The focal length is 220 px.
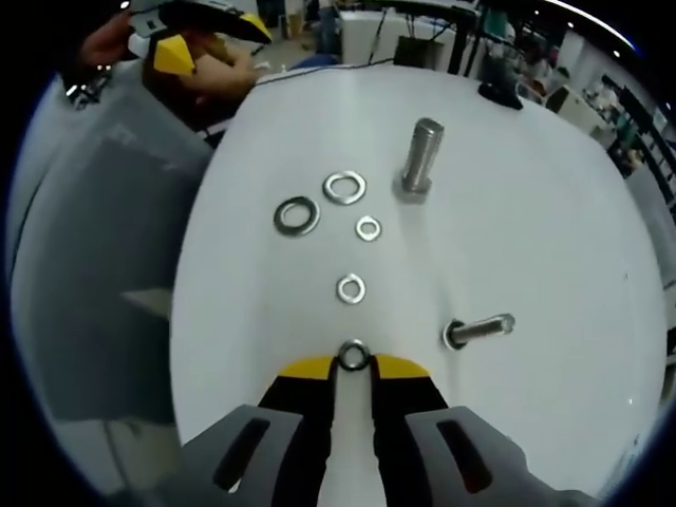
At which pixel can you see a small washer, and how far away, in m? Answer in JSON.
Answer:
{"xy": [353, 355], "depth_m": 0.127}

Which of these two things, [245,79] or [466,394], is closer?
[466,394]

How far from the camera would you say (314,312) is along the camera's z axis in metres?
0.139

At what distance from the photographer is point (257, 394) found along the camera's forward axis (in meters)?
0.117

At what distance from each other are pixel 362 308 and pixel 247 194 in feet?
0.458

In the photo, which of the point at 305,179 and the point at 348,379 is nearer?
the point at 348,379

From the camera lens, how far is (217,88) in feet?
1.150

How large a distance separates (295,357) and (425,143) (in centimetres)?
15.8

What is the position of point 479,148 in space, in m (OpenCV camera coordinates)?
(0.155, -0.128, 0.204)

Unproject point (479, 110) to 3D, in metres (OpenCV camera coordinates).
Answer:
(0.210, -0.234, 0.248)

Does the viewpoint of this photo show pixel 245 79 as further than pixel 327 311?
Yes

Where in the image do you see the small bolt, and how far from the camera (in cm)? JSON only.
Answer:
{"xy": [482, 329], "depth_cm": 9.2}

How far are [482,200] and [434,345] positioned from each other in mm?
136

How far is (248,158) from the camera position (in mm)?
204

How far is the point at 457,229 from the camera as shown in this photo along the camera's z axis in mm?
160

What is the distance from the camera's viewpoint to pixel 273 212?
17.2 cm

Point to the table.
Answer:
[548, 189]

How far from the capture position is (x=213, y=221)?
0.173 metres

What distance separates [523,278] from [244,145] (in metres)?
0.308

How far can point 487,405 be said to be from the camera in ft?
0.345

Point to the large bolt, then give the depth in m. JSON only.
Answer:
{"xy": [418, 155], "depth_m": 0.134}
